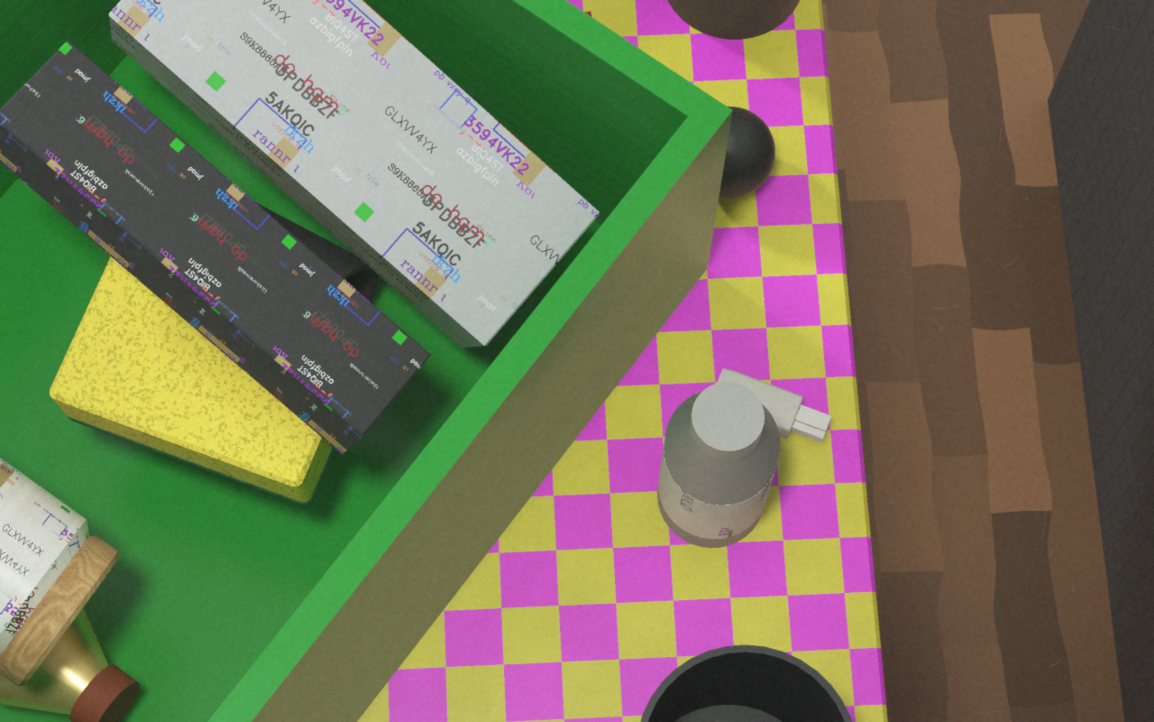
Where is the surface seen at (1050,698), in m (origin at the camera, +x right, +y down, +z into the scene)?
(0.337, 0.240, 1.790)

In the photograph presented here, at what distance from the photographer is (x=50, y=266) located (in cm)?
117.0

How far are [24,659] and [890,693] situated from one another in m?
0.913

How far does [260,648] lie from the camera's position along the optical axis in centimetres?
111.0

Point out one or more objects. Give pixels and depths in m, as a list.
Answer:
- bottle (718, 466): 1.045 m

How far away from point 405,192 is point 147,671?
9.69 inches

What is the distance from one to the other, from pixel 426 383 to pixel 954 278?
0.828m

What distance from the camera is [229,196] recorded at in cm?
100.5

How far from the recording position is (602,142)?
3.596ft

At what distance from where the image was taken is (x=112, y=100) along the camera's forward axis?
998 mm

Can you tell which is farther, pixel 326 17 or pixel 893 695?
pixel 893 695

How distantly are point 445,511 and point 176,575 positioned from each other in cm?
17.7

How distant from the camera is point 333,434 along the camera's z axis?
1019 mm

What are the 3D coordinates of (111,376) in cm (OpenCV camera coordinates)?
(-19.3, 0.7, 104.4)

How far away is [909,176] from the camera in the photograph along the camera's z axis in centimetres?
192.7

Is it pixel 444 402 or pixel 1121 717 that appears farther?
pixel 1121 717

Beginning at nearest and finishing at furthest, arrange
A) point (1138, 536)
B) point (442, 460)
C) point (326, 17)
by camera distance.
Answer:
point (442, 460)
point (326, 17)
point (1138, 536)

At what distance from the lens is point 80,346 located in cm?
104.8
